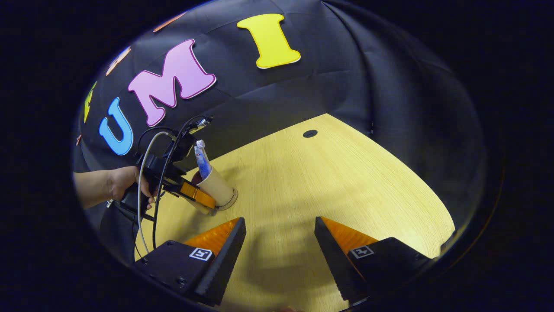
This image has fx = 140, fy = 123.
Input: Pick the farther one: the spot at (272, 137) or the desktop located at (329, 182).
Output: spot at (272, 137)
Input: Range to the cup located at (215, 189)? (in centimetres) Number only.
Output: 31.4
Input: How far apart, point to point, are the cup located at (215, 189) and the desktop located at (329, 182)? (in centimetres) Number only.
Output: 26.9
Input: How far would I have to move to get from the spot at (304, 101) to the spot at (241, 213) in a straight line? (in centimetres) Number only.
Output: 52.0
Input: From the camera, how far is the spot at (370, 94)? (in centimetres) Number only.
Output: 43.6
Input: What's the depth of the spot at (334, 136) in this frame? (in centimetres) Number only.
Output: 42.0
